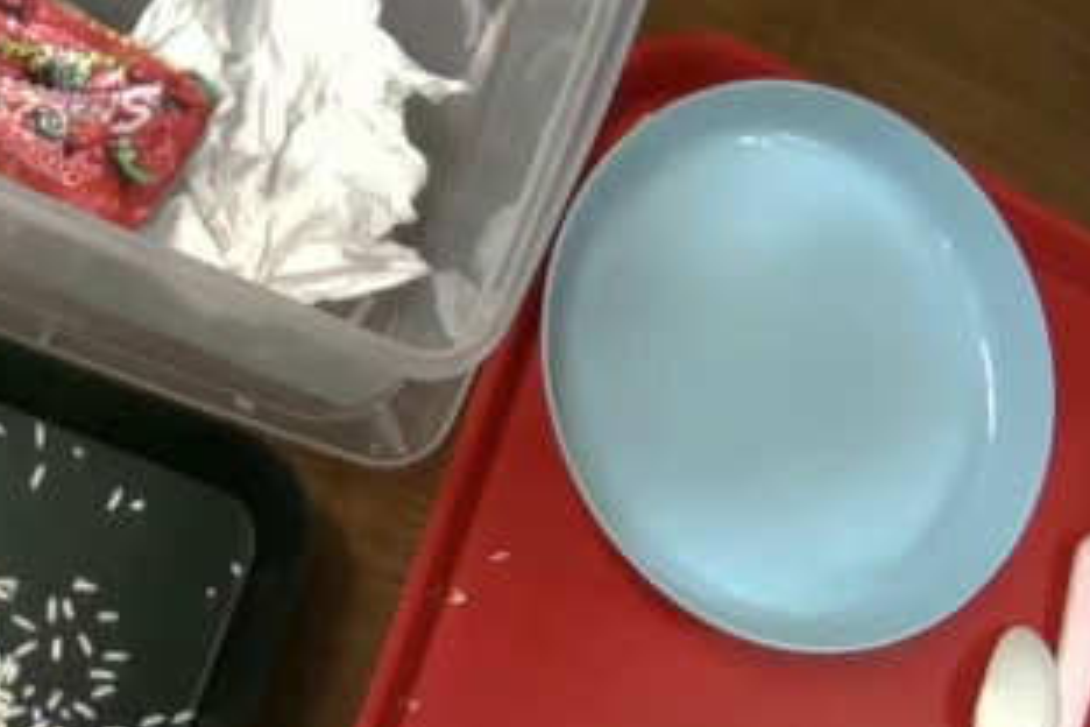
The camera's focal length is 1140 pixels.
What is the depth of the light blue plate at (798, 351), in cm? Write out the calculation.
Physical size ≈ 18.6 cm
Edges: (764, 85), (834, 646)
Size in the image = √((834 − 764)² + (646 − 85)²) = 565 px
Distance = focal length × physical size / size in the image = 1140 × 18.6 / 565 = 37.5 cm
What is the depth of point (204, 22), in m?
0.32
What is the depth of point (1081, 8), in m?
0.44
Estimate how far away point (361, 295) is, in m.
0.33
